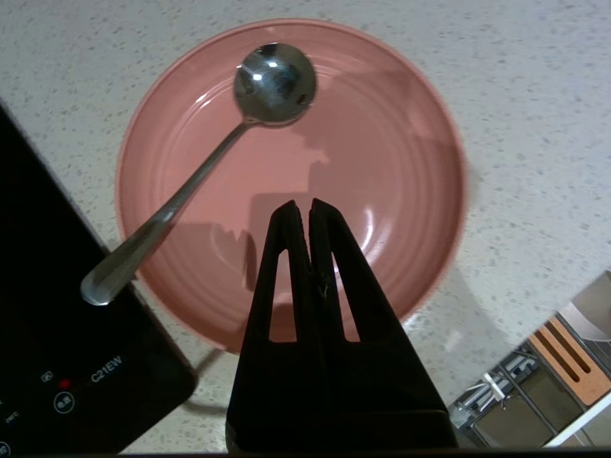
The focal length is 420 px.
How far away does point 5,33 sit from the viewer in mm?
248

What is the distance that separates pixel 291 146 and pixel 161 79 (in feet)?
0.257

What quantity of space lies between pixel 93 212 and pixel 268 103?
0.399 ft

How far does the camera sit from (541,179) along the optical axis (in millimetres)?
247

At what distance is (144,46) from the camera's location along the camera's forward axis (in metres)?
0.247

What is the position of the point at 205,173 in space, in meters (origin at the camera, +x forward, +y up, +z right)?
(0.233, 0.032, -0.057)

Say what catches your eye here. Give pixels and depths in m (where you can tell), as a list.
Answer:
- silver spoon (200, 172): 0.231 m
- salmon-pink plate (404, 159): 0.239 m
- rack (569, 363)

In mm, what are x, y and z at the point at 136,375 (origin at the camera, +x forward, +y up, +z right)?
(224, -82, -95)

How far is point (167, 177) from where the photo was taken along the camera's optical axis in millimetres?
231

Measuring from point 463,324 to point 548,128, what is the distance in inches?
4.89

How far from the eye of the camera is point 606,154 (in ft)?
0.825

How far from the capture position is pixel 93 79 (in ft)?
0.810

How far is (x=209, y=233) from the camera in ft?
0.761

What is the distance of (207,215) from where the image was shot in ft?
0.763

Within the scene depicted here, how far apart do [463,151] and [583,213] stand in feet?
0.276
